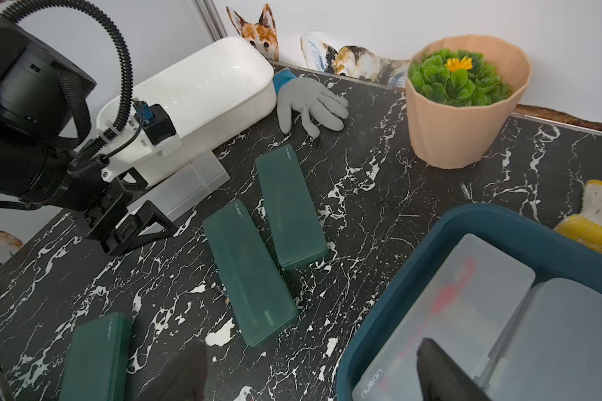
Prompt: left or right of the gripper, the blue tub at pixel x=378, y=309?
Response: Right

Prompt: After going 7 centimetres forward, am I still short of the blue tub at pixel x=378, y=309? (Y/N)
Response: Y

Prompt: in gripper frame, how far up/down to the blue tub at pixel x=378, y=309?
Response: Down 11.9 centimetres

